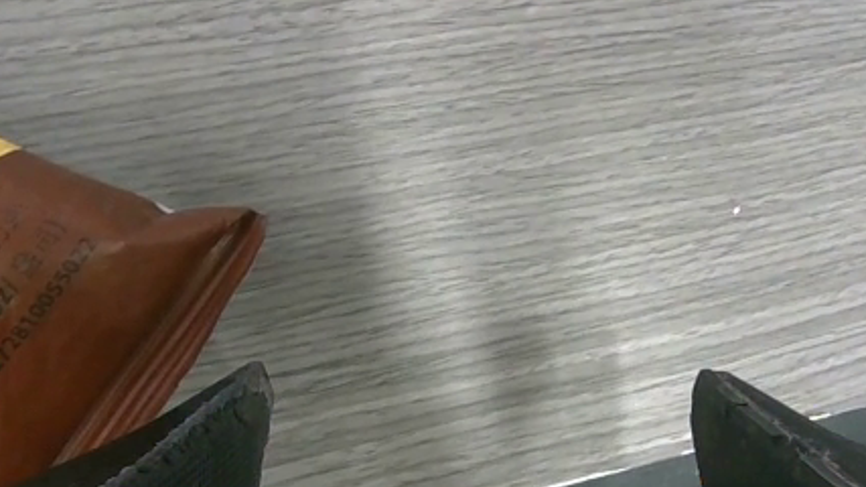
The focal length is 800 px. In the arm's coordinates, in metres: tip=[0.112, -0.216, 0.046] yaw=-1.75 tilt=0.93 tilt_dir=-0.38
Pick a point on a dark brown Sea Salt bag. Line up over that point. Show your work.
Dark brown Sea Salt bag: at (39, 305)
Where the gripper would land: (451, 377)
Offset right in the image ≈ -0.069 m
Offset up in the image ≈ 0.015 m
Image right, in the arm's axes = (cos(yaw), sin(yaw)) = (cos(-1.75), sin(-1.75)) = (-0.178, -0.984)
Image up, in the arm's axes = (-sin(yaw), cos(yaw)) = (0.984, -0.178)
Move = offset right × image right + offset up × image up = -0.069 × (-0.178, -0.984) + 0.015 × (0.984, -0.178) = (0.027, 0.065) m
New position = tip + move = (0.112, -0.216) + (0.027, 0.065) = (0.139, -0.151) m
Length of the move = √(0.027² + 0.065²) = 0.070 m
Lined up to begin with (within 0.02 m)? 0.070 ≥ 0.02, so no
